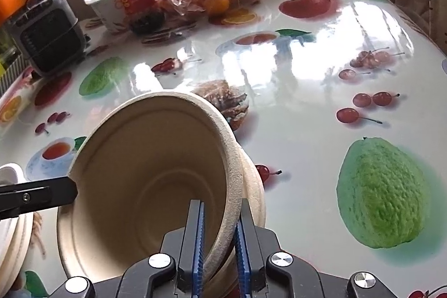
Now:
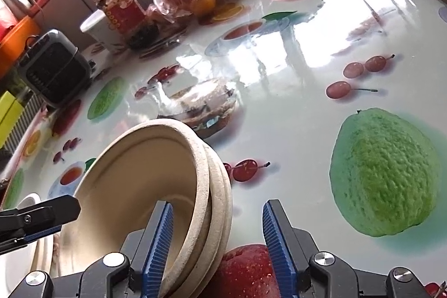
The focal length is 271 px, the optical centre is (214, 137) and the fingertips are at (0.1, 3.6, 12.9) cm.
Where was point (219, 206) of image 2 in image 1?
[255, 208]
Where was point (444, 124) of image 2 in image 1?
[436, 161]
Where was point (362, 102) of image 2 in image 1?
[368, 130]
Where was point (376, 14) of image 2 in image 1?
[387, 53]
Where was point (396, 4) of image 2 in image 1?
[405, 48]
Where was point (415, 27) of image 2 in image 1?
[420, 73]
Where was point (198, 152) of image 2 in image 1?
[228, 141]
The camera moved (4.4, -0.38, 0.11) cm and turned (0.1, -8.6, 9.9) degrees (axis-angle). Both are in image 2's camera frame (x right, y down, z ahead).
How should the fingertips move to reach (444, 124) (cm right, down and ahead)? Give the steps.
Same point in image 1: (436, 161)
Lens distortion: too large to triangulate
Estimated depth ≈ 12.9 cm
Right of the camera ≈ 15.0 cm
Down from the camera ≈ -0.9 cm
From the fingertips = (right, down, depth) − fingertips = (15.0, -0.9, 12.9) − (0.1, 3.6, 12.9) = (14.9, -4.5, 0.0) cm
Between the fingers? no
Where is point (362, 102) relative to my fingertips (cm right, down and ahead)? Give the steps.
Same point in image 1: (368, 130)
Lens distortion: too large to triangulate
Estimated depth ≈ 17.7 cm
Right of the camera ≈ 10.9 cm
Down from the camera ≈ -2.6 cm
From the fingertips = (right, down, depth) − fingertips = (10.9, -2.6, 17.7) − (0.1, 3.6, 12.9) = (10.8, -6.2, 4.8) cm
Between the fingers? no
